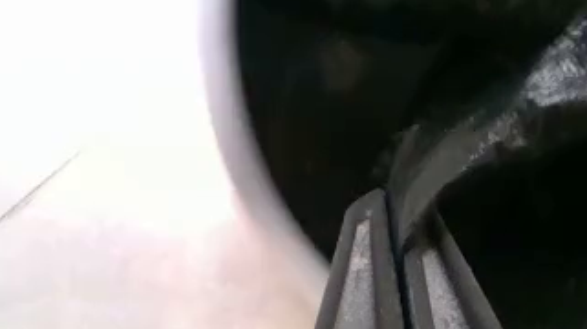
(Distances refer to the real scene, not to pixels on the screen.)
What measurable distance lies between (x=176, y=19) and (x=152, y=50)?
0.027 metres

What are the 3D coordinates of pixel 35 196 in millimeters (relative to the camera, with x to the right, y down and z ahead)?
(-172, 23, 414)

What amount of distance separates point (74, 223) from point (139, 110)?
3.50 inches

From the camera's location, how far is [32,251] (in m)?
0.410

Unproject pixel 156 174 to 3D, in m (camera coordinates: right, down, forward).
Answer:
(-0.093, 0.008, 0.420)

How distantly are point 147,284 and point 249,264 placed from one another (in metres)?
0.071

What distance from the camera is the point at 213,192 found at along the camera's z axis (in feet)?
1.383

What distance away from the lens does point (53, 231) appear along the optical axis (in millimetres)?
412

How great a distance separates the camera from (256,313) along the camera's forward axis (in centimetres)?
41.6

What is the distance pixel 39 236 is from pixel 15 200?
29mm

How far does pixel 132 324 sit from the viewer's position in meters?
0.409

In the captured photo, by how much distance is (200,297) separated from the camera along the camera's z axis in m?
0.414

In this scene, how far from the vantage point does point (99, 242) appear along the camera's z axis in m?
0.413

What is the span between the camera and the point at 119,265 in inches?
16.23

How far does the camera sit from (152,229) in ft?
1.366

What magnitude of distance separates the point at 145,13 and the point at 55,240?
166 mm

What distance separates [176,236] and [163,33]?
0.139 meters

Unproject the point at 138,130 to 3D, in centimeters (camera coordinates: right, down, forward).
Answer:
(-10.5, -2.2, 42.2)
